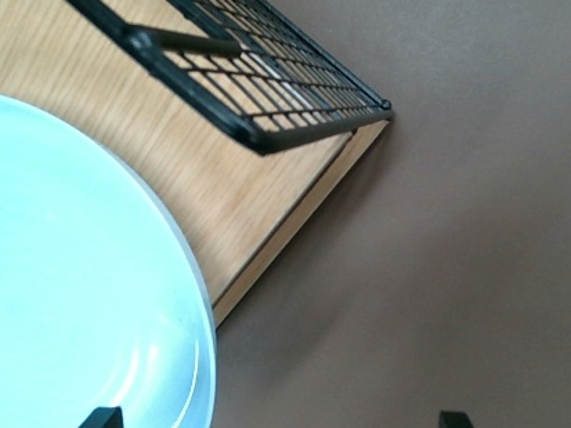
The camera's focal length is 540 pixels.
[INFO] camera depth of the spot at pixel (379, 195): 0.342 meters.
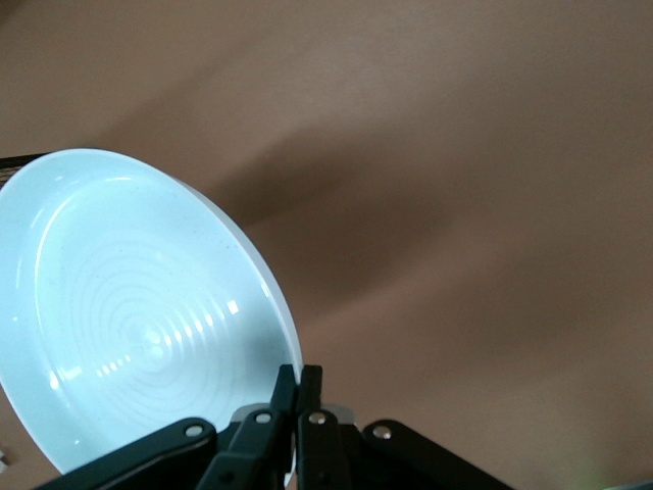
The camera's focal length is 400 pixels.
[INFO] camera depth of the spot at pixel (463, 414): 0.525 meters.
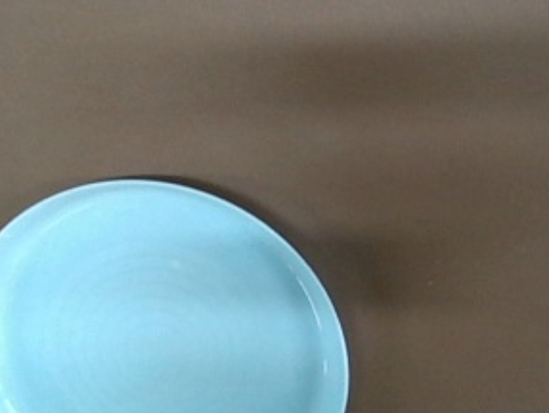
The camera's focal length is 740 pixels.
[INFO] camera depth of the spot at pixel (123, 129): 0.330 meters.
